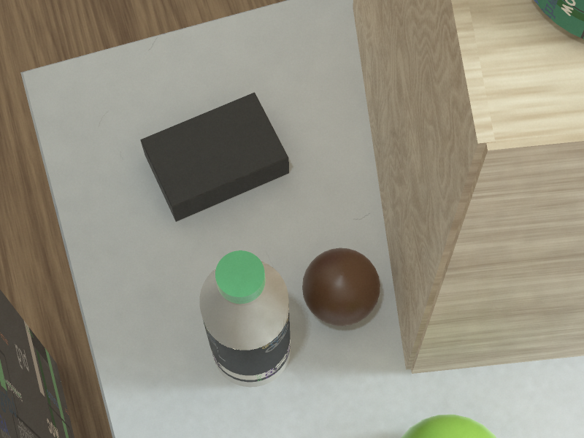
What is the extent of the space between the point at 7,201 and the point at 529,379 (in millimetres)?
1121

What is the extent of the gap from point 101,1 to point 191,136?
1.09 meters

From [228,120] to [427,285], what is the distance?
0.27 meters

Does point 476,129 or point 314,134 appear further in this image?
point 314,134

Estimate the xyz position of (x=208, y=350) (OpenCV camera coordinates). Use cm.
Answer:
(-6.2, 9.7, 83.6)

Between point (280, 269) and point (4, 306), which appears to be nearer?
point (280, 269)

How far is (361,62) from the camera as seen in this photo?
3.026ft

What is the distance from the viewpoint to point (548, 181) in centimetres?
52.2

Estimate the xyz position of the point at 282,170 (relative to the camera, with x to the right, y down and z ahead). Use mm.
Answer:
(-7, -38, 880)

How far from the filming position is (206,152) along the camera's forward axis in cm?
86.6

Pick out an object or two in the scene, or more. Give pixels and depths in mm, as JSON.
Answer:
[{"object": "box", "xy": [215, 156], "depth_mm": 865}, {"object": "ball", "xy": [341, 287], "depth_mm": 796}]

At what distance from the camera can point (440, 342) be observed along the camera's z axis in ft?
2.49

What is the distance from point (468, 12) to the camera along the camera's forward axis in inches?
20.09

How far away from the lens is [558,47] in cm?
50.3

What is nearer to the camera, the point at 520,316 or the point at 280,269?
the point at 520,316

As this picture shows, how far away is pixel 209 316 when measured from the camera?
0.72 meters

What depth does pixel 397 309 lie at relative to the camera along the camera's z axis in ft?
2.77

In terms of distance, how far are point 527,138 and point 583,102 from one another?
31mm
